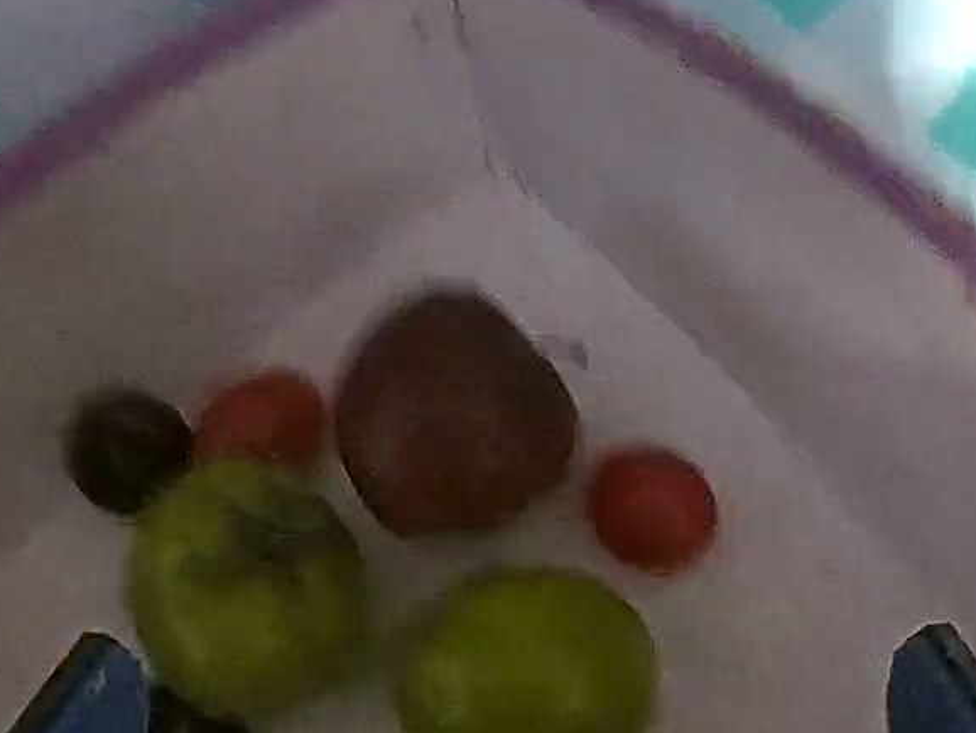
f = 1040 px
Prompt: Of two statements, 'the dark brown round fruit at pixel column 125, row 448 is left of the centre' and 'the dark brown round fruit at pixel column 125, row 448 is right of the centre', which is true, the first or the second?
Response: the first

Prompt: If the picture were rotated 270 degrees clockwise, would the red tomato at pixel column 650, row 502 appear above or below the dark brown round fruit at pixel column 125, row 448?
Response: above

